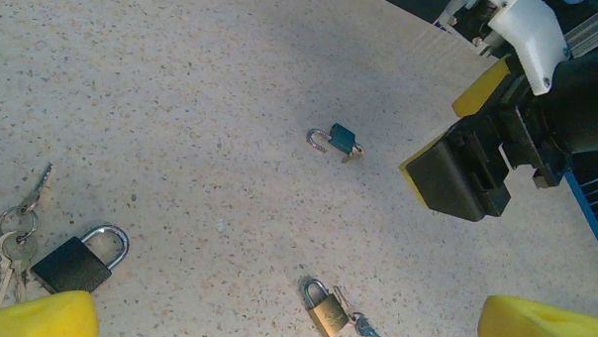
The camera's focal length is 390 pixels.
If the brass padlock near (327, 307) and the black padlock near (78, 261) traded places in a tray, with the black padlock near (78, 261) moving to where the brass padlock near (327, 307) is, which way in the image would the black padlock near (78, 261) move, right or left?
right
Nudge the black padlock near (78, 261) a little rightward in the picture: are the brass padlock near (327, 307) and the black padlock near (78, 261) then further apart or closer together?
closer together
